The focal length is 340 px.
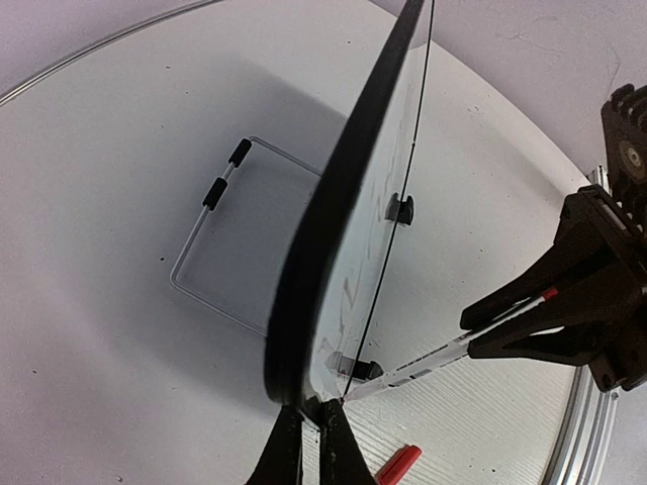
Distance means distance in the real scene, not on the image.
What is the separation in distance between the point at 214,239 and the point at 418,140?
0.271m

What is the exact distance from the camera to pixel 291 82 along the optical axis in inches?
15.09

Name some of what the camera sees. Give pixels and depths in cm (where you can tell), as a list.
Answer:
- marker (445, 356): 15.5 cm
- wire stand (217, 232)

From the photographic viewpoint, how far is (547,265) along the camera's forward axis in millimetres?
137

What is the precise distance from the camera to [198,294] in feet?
0.797

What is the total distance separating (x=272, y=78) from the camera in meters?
0.378

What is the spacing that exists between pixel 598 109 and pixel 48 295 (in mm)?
827

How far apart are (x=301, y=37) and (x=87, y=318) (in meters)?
0.442

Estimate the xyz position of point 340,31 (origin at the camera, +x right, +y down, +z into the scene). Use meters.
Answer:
(0.040, -0.324, 0.480)

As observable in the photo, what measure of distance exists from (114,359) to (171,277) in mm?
75

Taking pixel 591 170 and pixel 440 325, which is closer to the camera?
pixel 440 325

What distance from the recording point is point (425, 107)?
1.438 ft

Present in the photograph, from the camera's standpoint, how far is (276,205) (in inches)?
11.74

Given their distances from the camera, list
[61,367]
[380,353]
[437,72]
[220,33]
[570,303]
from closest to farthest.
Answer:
[570,303], [61,367], [380,353], [220,33], [437,72]

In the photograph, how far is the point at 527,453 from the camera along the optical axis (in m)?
0.249

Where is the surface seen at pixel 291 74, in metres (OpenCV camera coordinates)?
(-0.028, -0.199, 0.391)

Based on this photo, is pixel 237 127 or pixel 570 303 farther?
pixel 237 127

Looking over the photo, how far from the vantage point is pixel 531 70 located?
50.9cm
